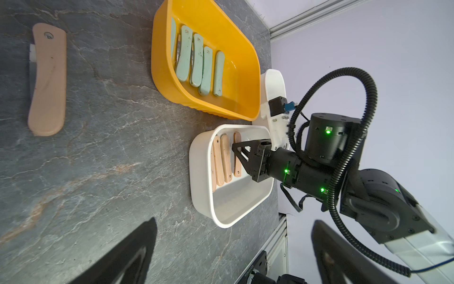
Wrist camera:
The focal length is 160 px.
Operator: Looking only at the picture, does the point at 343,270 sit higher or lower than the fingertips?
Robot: Lower
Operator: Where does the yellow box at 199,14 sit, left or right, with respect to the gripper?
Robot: Left
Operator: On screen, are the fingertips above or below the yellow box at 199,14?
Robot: Below
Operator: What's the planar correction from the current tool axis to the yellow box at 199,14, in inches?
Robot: Left 2.0 inches / up 5.7 inches
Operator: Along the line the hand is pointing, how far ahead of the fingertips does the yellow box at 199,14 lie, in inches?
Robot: 10.6 inches
